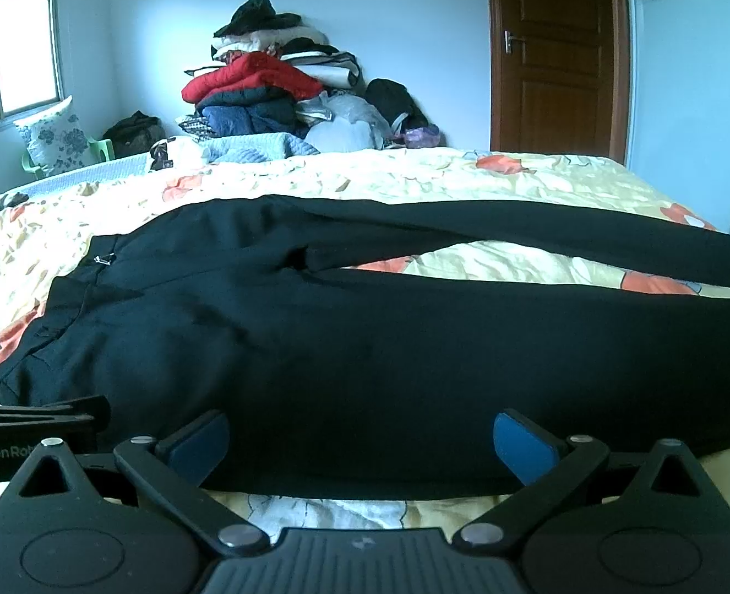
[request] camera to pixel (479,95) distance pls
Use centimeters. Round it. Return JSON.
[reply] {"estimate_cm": 228}
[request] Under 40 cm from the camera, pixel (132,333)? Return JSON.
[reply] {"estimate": true}
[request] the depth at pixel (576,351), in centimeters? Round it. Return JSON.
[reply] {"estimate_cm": 25}
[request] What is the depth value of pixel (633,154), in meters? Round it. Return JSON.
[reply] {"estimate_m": 1.23}
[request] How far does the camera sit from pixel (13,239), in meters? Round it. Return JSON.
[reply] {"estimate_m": 0.56}
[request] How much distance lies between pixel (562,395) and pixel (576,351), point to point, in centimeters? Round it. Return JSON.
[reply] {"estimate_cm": 4}
